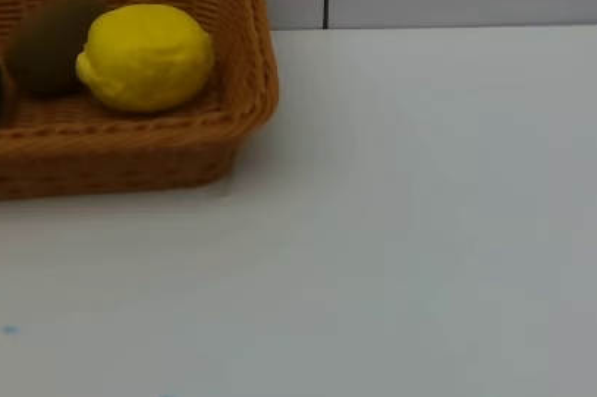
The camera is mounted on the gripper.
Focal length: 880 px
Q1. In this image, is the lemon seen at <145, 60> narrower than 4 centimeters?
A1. no

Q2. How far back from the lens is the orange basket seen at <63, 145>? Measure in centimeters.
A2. 48 centimeters

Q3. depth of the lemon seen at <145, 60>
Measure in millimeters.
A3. 540 millimeters

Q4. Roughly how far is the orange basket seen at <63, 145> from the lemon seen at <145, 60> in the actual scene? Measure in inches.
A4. 4 inches

